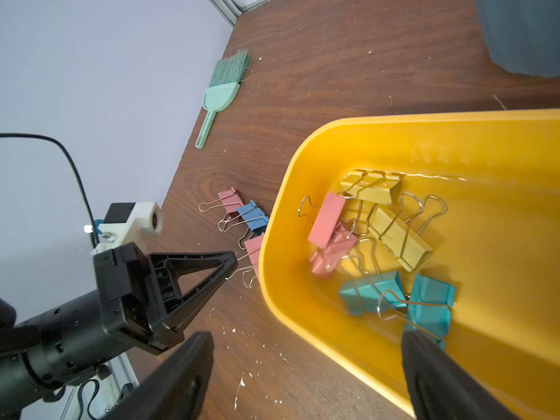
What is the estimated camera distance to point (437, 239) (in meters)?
0.18

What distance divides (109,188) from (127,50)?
25.4 centimetres

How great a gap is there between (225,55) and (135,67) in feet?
0.66

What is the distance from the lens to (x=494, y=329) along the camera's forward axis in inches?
5.80

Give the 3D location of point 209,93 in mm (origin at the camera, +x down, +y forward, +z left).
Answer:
(-254, 568, 163)

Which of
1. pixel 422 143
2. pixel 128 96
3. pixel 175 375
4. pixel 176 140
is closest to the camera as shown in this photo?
pixel 175 375

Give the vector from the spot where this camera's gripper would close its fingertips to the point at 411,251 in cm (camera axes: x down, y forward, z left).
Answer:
(-2.0, 8.8, -9.8)

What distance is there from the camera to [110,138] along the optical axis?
0.49 m

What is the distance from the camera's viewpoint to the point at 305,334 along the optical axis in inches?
6.56

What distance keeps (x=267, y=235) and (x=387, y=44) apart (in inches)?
10.39

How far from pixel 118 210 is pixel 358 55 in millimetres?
342

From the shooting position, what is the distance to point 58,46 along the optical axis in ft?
1.40

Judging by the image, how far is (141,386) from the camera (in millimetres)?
67

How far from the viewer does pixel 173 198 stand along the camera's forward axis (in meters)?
0.53

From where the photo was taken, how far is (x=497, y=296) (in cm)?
15.1

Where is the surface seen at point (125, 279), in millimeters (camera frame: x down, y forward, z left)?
(50, 190, 118)

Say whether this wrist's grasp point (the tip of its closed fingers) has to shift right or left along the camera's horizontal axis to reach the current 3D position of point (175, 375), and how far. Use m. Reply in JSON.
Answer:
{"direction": "left", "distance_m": 0.039}

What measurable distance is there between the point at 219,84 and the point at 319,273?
1.579 ft

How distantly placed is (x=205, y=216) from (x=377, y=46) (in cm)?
35.2

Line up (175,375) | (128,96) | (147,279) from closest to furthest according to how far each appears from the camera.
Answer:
(175,375) < (147,279) < (128,96)

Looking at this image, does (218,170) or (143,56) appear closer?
(218,170)

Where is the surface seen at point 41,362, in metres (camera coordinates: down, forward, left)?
(0.102, 0.180, 0.169)

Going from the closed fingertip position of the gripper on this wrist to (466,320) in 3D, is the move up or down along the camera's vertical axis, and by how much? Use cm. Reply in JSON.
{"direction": "down", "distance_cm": 2.3}

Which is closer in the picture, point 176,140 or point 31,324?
point 31,324

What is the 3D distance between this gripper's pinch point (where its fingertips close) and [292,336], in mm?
170

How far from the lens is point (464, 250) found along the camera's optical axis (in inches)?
6.72

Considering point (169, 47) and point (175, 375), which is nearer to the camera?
point (175, 375)
